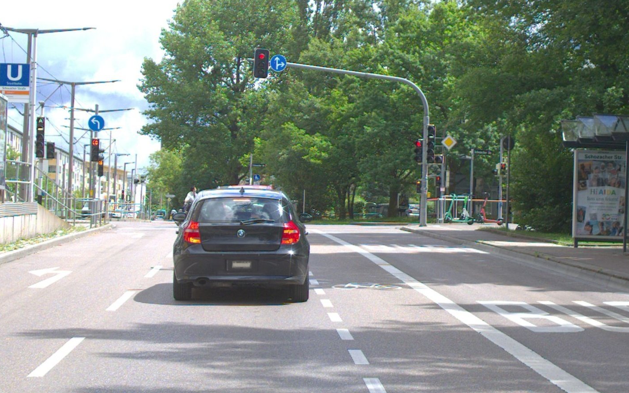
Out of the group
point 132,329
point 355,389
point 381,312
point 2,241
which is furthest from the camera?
point 2,241

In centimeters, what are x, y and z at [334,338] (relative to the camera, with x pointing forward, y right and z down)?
(1498, 20, 138)

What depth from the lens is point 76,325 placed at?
1585 cm

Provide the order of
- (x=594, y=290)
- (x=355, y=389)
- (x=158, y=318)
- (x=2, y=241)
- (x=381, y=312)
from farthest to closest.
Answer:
1. (x=2, y=241)
2. (x=594, y=290)
3. (x=381, y=312)
4. (x=158, y=318)
5. (x=355, y=389)

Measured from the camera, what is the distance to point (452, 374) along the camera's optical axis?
1221 centimetres

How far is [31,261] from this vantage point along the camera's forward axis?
27551mm

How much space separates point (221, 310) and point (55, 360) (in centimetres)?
527

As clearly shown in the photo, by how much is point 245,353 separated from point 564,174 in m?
33.2

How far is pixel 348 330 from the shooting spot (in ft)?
51.5

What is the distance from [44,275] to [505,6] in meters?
19.5

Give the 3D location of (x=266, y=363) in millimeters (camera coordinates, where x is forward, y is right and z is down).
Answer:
(12745, -397, 1388)

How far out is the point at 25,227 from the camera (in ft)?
104

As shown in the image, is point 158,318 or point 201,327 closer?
point 201,327

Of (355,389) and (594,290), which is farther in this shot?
(594,290)

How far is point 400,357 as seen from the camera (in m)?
13.3

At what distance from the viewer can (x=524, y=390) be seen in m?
11.3

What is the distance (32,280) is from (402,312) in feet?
23.0

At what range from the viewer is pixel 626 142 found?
33.2m

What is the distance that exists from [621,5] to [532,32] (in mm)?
14175

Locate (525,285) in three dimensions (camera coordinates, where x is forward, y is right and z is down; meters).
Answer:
(23.02, 3.18, 1.33)

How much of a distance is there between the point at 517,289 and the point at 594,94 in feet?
57.2

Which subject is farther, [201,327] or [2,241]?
[2,241]

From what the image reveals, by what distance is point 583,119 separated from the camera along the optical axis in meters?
38.0
